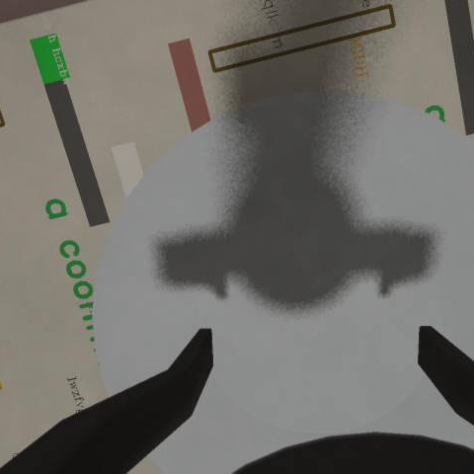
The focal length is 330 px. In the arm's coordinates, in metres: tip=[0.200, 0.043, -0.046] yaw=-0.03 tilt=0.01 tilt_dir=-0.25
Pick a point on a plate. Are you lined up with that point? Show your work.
Plate: at (319, 276)
Going straight down, the gripper lands at: (306, 301)
Offset right in the image ≈ 0.008 m
Offset up in the image ≈ 0.014 m
Image right, in the arm's axes = (cos(yaw), sin(yaw)) = (cos(-0.03), sin(-0.03)) = (1.000, -0.030)
Image up, in the arm's axes = (-sin(yaw), cos(yaw)) = (0.030, 1.000)
Move = offset right × image right + offset up × image up = 0.008 × (1.000, -0.030) + 0.014 × (0.030, 1.000) = (0.008, 0.014) m
Target = tip + move = (0.200, 0.043) + (0.008, 0.014) = (0.208, 0.057) m
Length of the move = √(0.008² + 0.014²) = 0.016 m
Lined up (within 0.02 m)? 0.016 < 0.02, so yes
